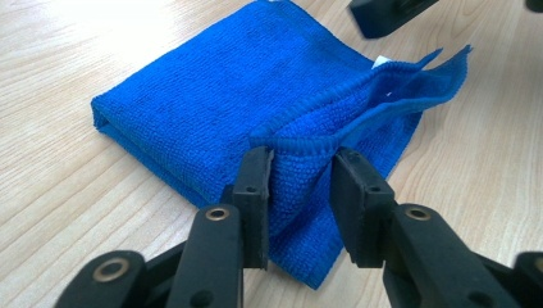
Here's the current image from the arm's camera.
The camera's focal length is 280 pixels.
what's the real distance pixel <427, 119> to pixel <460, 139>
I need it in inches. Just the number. 0.9
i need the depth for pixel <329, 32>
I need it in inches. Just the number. 7.9
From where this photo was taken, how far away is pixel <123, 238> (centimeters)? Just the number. 12.3
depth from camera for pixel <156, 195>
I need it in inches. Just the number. 5.3
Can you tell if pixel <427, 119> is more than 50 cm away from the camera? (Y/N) N
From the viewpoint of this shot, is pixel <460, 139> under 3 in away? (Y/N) N
